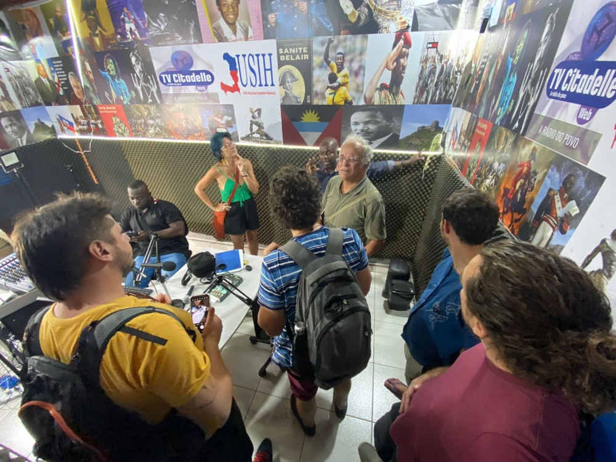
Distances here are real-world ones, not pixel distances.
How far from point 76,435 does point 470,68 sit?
11.3 feet

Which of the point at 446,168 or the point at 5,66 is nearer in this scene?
the point at 446,168

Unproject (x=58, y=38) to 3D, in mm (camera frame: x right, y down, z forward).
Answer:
(-3437, -2649, 3289)

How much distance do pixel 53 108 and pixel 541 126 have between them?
20.4 ft

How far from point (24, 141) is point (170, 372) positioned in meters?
6.05

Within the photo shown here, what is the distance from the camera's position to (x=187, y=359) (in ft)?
2.85

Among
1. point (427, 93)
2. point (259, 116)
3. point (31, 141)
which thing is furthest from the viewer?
point (31, 141)

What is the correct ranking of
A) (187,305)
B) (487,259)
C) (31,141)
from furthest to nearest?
(31,141), (187,305), (487,259)

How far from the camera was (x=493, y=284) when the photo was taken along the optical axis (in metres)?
0.68

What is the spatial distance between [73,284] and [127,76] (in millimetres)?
3751

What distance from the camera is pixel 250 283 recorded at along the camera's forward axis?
2109 millimetres

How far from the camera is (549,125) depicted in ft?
3.90

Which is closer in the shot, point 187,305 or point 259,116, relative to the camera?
point 187,305

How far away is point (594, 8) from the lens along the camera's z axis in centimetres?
99

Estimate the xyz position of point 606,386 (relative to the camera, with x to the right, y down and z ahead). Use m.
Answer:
(0.70, 0.36, 0.56)

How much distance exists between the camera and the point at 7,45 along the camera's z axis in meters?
3.44

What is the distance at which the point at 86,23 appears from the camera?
10.1ft

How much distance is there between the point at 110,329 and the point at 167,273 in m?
1.98

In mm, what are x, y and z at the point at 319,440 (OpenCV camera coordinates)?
(89, 1631, 1864)

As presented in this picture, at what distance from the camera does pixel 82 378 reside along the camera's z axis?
2.55 ft

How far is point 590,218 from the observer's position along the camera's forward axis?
0.95 metres

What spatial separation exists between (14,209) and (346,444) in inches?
226

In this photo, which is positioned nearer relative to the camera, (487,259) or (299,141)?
(487,259)
